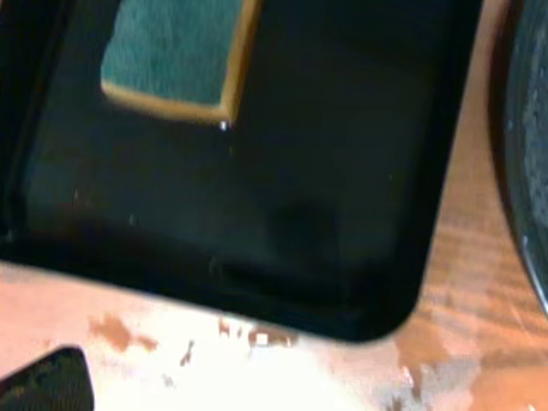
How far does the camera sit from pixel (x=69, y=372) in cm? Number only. 9.3
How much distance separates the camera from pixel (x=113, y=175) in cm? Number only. 25.8
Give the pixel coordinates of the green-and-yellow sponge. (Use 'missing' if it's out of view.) (x=190, y=0)
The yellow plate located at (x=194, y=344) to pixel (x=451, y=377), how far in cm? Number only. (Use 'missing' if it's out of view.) missing
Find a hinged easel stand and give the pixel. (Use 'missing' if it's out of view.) missing
